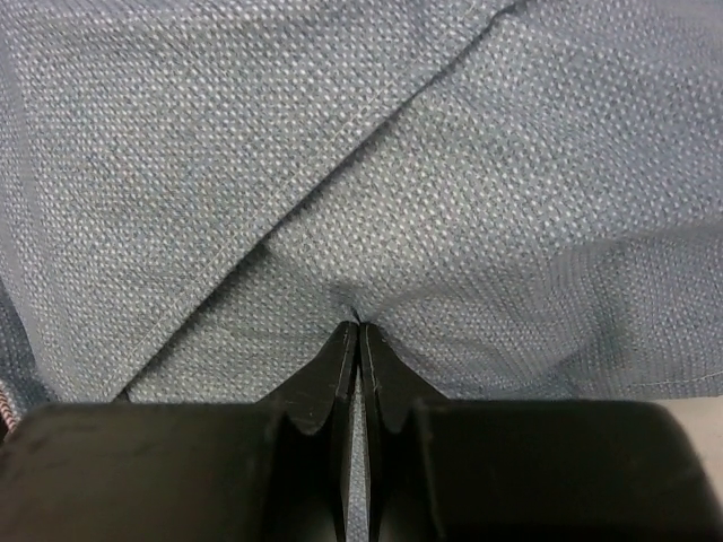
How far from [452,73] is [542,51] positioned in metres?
0.03

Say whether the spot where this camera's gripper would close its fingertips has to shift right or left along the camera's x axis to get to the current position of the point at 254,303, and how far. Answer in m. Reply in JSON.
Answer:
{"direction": "left", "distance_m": 0.031}

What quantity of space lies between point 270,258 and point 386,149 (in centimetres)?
4.9

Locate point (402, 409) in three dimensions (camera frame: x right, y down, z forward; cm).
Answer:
(0.7, 2.4, 7.6)

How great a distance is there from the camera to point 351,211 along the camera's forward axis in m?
0.13

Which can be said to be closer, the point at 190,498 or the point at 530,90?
the point at 190,498

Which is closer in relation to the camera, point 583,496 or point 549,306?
point 583,496

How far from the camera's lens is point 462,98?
123 mm

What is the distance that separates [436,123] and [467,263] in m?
0.04

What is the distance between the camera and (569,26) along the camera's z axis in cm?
12.3

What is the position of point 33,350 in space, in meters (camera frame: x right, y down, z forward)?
(-0.122, 0.030, 0.164)

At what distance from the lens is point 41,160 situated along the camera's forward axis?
0.15 m

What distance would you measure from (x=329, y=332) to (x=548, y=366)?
77mm

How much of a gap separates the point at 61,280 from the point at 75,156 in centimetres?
4.3

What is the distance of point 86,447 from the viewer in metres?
0.03

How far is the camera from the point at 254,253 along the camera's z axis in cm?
14.0

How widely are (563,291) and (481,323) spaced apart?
2.7 centimetres

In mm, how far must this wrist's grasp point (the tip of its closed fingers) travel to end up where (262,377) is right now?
36

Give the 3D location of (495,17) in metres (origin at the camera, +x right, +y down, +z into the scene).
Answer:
(0.038, -0.070, 0.121)

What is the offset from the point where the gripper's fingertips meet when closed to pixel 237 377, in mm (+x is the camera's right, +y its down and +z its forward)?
(-39, 19, 4)

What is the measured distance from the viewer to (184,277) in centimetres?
14.4

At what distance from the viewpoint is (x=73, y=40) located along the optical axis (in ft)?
0.46

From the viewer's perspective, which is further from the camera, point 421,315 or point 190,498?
point 421,315

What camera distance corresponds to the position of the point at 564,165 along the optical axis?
123 millimetres
